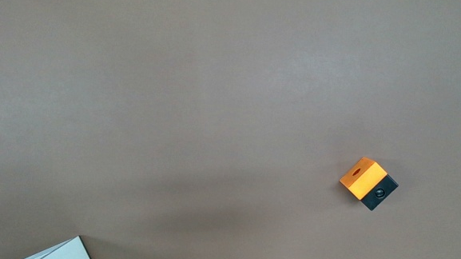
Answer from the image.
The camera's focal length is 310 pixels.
width across the block @ (366,180): 8.8 cm
the block @ (366,180) camera depth: 57.6 cm
